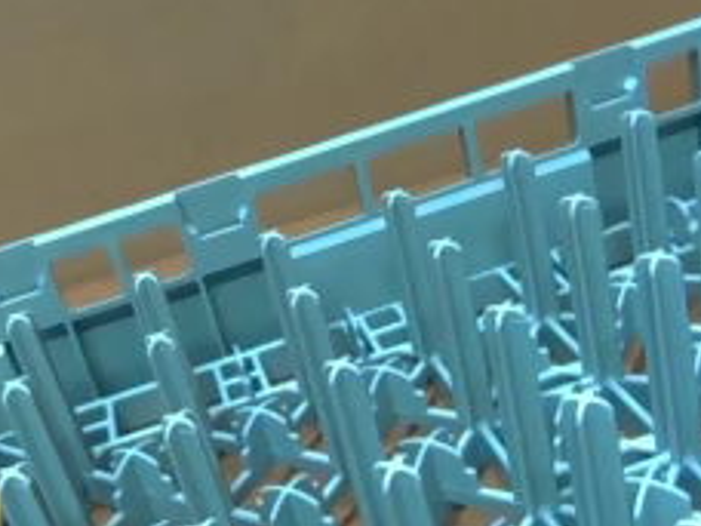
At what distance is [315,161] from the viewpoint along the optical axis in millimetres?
438

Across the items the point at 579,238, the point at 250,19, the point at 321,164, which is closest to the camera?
the point at 579,238

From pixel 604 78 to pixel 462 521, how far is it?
203 millimetres

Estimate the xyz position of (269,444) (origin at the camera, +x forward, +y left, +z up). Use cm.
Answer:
(39.7, 3.3, -7.2)

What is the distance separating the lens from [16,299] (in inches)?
16.83

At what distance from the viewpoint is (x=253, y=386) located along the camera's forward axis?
0.44 m

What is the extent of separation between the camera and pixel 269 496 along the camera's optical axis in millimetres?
356

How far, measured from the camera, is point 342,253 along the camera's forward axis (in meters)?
0.45

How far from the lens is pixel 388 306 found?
17.80 inches

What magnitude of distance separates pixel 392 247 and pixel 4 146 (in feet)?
0.88

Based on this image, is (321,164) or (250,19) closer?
(321,164)

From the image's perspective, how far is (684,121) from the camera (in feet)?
1.52

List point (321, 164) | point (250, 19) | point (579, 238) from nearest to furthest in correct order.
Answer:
point (579, 238) < point (321, 164) < point (250, 19)

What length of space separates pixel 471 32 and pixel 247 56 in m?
0.13

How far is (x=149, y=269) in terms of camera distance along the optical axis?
453mm

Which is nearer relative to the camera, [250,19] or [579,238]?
[579,238]

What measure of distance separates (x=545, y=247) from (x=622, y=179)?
5.8 cm

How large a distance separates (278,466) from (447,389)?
7.4 centimetres

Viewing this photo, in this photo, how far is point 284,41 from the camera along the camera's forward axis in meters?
0.58

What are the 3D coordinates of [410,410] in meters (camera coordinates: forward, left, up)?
(0.404, -0.022, -0.058)

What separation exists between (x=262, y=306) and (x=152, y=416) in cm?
7.1

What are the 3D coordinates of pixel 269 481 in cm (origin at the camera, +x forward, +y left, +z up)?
(39.2, 3.3, -8.5)
